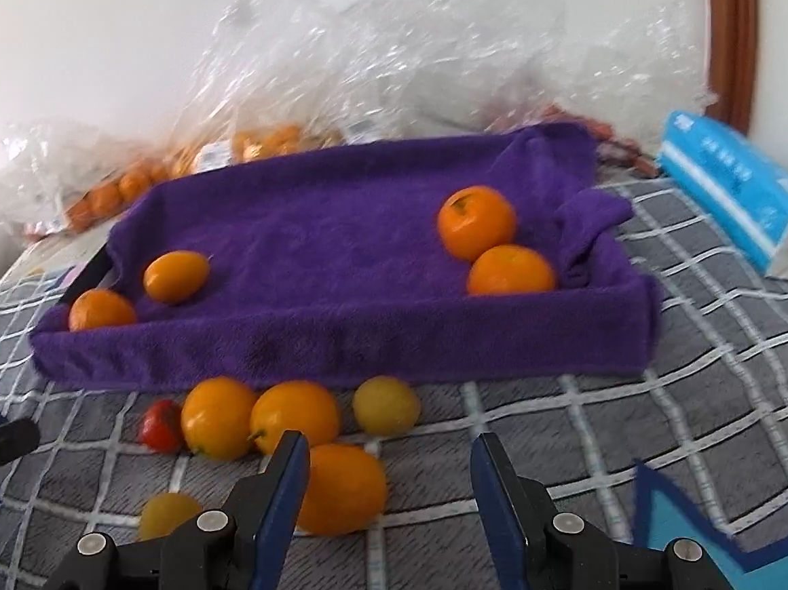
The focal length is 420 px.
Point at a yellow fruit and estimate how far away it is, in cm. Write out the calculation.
Pixel: (385, 404)
Endpoints: (354, 417), (417, 396)
Size in pixels = √((417 - 354)² + (417 - 396)²) = 66 px
Actual size ≈ 2.5 cm
Depth = focal length × actual size / size in pixels = 420 × 2.5 / 66 = 15.9 cm
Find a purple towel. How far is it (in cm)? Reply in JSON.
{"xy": [313, 342], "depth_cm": 16.6}
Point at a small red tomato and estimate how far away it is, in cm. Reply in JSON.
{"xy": [161, 424], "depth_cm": 15.3}
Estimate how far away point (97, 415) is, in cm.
17.8
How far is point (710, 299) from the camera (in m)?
0.183
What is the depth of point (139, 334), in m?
0.170
